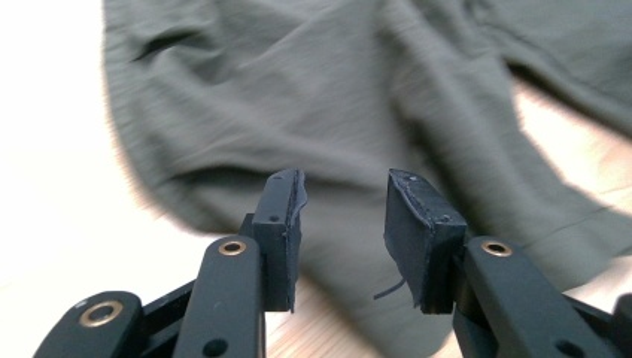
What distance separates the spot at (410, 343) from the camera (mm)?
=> About 114 mm.
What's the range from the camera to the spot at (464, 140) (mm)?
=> About 175 mm.
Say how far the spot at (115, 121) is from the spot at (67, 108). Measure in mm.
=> About 32 mm.
